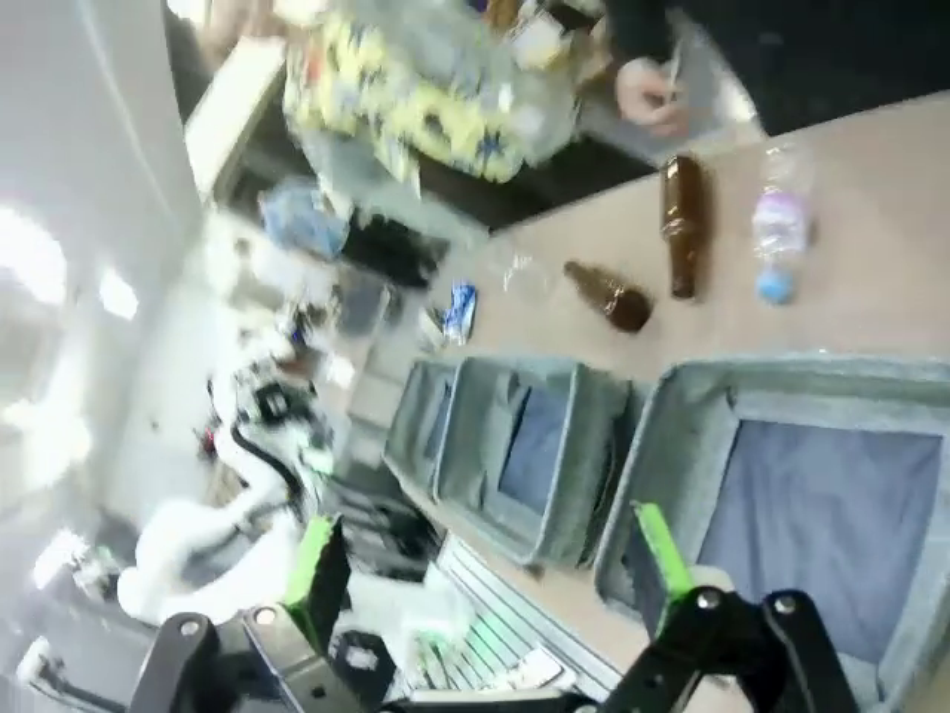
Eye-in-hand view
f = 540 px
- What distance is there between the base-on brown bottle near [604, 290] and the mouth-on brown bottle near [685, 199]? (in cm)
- 14.9 cm
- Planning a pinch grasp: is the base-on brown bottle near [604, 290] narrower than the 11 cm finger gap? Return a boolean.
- True
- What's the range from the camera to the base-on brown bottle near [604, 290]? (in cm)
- 64.0 cm
